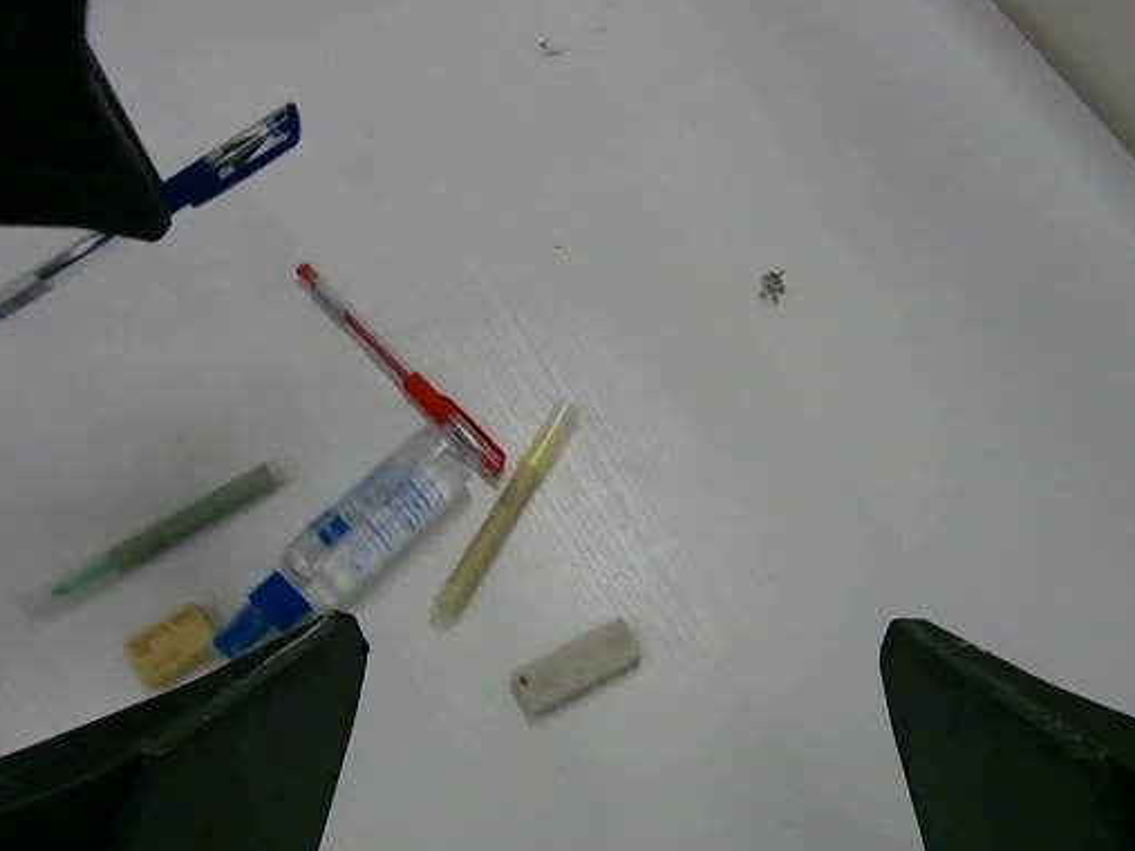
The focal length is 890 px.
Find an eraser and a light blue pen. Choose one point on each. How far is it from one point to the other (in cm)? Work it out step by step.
Eraser: at (173, 648), depth ≈ 36.0 cm
Light blue pen: at (274, 135), depth ≈ 30.1 cm
Gap in the image plane ≈ 19.6 cm
Depth gap = 36.0 − 30.1 = 5.9 cm
Straight-line distance = √(gap in the image plane² + depth gap²) = √(19.6² + 5.9²) = 20.5 cm
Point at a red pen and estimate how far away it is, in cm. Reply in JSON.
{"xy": [486, 457], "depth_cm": 41.0}
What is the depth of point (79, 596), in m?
0.374
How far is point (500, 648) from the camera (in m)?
0.386
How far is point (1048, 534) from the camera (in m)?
0.436
